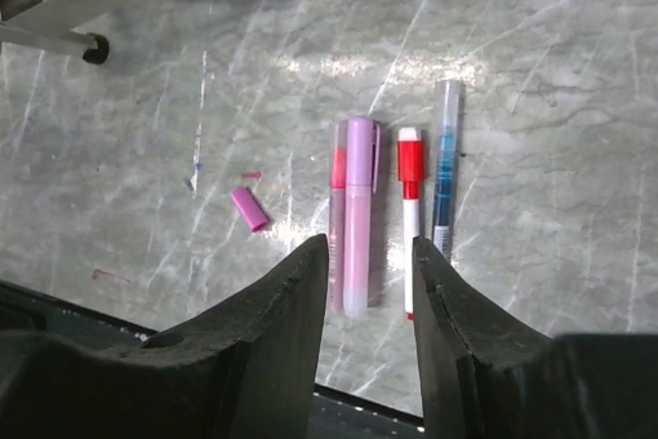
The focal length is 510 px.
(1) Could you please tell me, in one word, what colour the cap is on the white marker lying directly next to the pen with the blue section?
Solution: Red
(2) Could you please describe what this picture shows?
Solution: A gripper's two dark fingers point towards a row of pens and markers on a grey, streaked surface, with a small pink cap-like piece lying off to the left.
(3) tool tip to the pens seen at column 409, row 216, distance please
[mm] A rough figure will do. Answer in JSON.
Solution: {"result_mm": 146}
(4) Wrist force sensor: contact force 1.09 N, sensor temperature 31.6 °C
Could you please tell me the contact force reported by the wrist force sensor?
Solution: The contact force is 1.09 N.
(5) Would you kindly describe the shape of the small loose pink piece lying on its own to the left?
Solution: It is a short cylinder.
